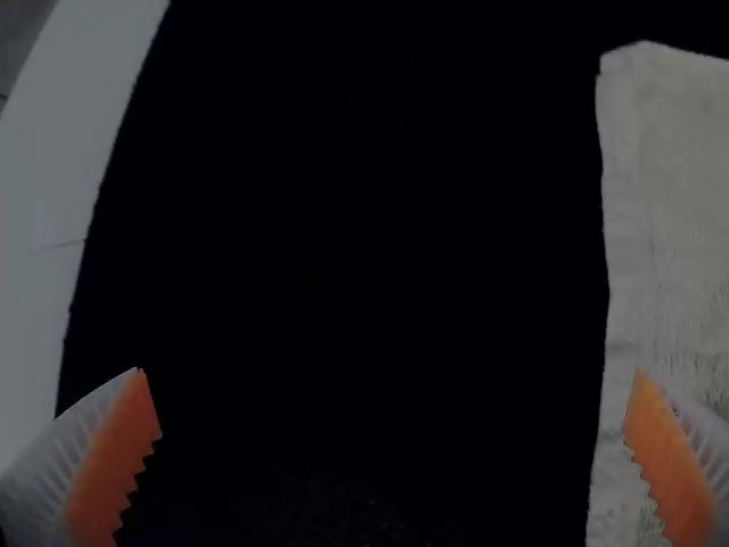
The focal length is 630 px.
Query: What's the depth to the surface at x=21, y=155 in inches?
Result: 15.6 inches
Query: What's the depth to the surface at x=691, y=348 in inches?
Result: 8.0 inches
Query: What's the depth to the surface at x=92, y=225 in inches?
Result: 12.3 inches
Query: What's the depth to the surface at x=614, y=157 in inches?
Result: 9.5 inches
Query: What's the depth to the surface at x=6, y=357 in inches?
Result: 12.6 inches
